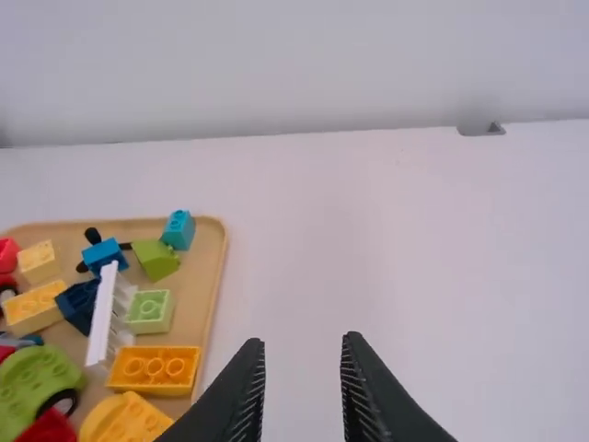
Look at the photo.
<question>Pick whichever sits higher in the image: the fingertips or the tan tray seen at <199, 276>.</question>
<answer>the tan tray seen at <199, 276></answer>
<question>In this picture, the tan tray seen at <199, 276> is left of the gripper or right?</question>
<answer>left</answer>
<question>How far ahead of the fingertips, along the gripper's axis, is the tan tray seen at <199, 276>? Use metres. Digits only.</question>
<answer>0.227</answer>
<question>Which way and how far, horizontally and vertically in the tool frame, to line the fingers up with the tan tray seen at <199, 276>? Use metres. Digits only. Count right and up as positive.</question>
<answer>(-0.103, -0.131)</answer>
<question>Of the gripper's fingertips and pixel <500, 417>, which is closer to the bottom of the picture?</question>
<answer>pixel <500, 417></answer>
